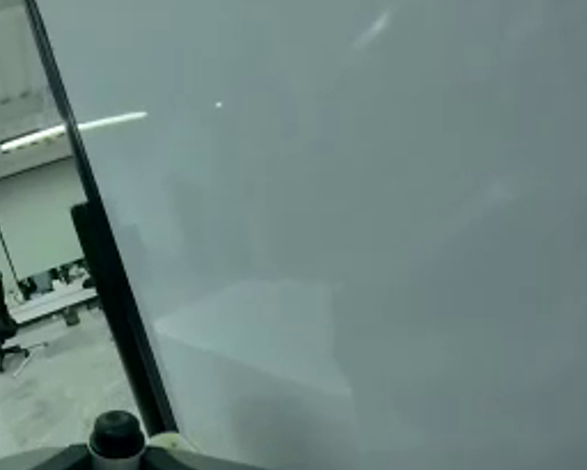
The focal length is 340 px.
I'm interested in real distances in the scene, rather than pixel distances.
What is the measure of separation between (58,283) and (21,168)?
5.325 ft

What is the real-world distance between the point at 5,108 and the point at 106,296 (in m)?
4.02

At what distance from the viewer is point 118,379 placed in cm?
223.3

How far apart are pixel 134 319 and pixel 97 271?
0.04 meters

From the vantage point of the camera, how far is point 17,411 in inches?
70.78

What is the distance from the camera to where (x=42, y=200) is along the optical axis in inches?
133.19

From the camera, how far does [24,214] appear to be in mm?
3243

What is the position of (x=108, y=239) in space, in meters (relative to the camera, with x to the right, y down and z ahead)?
(-0.109, 0.001, 0.190)

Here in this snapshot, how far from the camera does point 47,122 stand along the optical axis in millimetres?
3155

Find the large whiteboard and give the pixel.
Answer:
(434, 113)

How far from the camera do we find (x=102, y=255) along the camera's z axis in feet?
0.62

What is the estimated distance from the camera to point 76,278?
3.96 meters

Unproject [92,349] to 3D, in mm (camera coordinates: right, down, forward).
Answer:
(-1844, 1111, 2806)

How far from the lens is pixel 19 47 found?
2.13m
